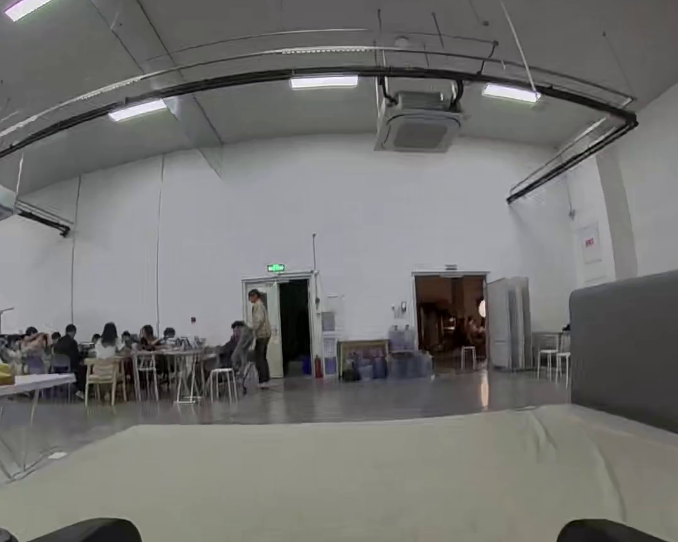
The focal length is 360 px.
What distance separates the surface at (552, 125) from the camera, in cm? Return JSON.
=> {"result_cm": 703.4}
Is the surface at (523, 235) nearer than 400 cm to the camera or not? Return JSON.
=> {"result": false}
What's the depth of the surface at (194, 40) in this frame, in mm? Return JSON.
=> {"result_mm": 4512}
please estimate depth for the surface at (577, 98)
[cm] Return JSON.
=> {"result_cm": 391.8}
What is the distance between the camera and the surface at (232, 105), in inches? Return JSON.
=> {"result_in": 259.2}
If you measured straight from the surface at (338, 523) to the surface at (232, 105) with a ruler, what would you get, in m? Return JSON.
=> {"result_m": 7.418}
